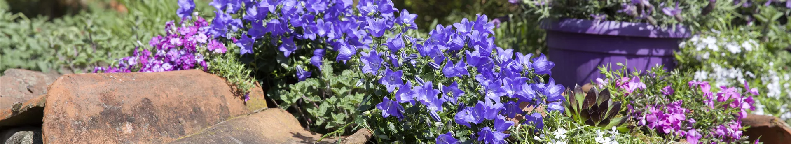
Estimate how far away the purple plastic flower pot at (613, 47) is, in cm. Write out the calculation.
Edges: (546, 36), (689, 36)
True size: about 19.7 cm
Size in pixels = 689 - 546 = 143 px
Focal length: about 1100 px
Depth = focal length * true size / size in pixels = 1100 * 19.7 / 143 = 151.5 cm
